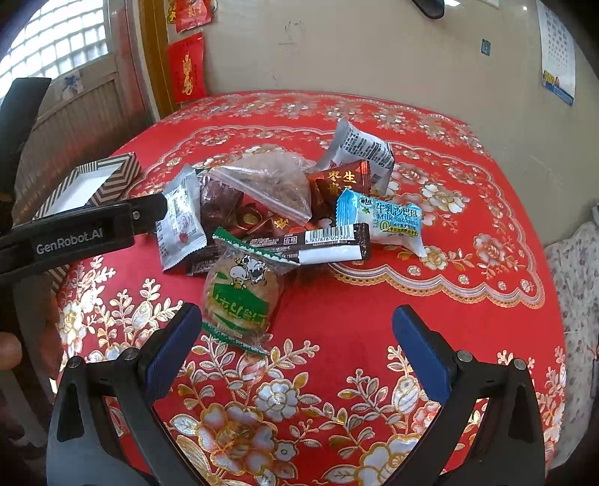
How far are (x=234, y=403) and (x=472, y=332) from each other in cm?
18.1

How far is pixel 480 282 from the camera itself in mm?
161

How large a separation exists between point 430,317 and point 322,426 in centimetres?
10.9

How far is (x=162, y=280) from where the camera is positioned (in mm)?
175

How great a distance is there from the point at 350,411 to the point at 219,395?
0.082 m

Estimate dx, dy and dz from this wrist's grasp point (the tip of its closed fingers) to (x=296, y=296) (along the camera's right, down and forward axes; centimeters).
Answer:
(-0.1, 0.1, 3.6)

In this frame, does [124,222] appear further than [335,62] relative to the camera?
No

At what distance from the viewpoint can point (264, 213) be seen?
0.210 metres

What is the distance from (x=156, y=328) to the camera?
0.147 m

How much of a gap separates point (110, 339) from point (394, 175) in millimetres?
352

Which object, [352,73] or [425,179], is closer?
[425,179]

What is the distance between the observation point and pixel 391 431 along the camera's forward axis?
9.8 cm

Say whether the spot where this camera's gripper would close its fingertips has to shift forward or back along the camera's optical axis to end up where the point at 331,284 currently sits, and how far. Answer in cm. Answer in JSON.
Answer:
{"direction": "forward", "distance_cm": 4.2}

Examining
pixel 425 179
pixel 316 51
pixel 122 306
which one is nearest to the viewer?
pixel 122 306

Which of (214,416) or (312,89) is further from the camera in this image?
(312,89)

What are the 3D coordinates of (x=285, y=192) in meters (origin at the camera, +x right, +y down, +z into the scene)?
(-0.009, -0.041, 0.180)

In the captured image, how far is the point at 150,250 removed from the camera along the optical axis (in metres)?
0.197

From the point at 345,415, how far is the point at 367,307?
7.8 centimetres

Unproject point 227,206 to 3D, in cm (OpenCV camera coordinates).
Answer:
(-5.8, -3.2, 18.5)

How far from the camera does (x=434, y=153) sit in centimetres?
31.2

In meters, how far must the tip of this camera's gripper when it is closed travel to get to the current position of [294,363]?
0.040

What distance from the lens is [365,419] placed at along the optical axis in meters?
0.106

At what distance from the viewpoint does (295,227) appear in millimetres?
174

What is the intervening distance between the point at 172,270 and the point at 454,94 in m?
0.744

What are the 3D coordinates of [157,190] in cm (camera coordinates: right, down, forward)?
(-18.6, -7.3, 26.2)

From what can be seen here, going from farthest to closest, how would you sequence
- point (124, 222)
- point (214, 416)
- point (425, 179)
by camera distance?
point (425, 179) > point (214, 416) > point (124, 222)

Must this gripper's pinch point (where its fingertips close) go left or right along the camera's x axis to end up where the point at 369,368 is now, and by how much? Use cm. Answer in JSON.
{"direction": "right", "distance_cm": 4.6}
